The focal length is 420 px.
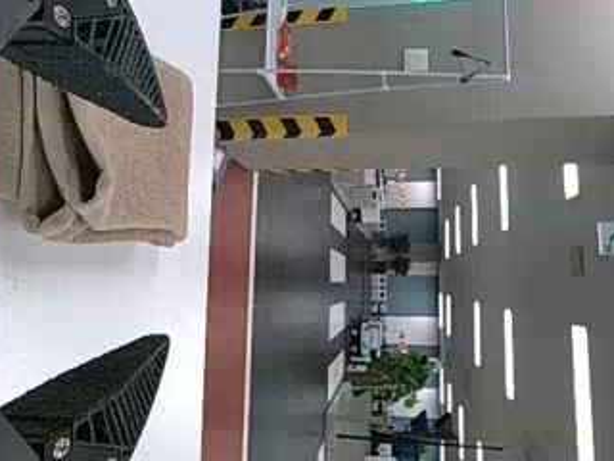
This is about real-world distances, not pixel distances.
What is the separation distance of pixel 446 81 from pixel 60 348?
2.131 meters

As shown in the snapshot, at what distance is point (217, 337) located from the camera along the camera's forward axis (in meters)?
2.656

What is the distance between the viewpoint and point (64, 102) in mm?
319

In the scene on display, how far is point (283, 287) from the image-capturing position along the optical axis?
13.024 ft

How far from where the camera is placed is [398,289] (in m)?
11.075

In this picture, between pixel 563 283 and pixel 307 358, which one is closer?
pixel 563 283

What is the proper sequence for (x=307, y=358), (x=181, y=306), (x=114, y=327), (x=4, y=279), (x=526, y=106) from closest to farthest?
(x=4, y=279) < (x=114, y=327) < (x=181, y=306) < (x=526, y=106) < (x=307, y=358)

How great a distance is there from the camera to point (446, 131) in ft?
7.050

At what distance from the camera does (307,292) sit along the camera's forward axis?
16.408 ft

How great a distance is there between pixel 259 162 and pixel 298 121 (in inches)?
25.14

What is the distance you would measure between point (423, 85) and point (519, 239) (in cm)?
411.7

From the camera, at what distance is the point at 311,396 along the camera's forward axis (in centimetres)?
516.4

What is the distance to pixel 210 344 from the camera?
257.5 cm

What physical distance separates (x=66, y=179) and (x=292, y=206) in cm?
406.7

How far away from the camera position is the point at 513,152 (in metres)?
2.420

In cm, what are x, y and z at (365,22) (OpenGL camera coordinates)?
(31.6, 111.8, -220.7)

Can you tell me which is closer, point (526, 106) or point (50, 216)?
point (50, 216)

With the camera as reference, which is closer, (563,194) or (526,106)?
(526,106)

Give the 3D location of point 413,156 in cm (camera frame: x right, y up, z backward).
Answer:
(66.8, 46.2, -256.8)

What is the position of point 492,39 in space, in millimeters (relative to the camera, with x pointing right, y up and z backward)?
(940, 970, -2044)

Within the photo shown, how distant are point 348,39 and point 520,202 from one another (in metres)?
4.079

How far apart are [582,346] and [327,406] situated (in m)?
3.766

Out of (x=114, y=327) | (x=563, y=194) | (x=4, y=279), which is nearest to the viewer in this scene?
(x=4, y=279)
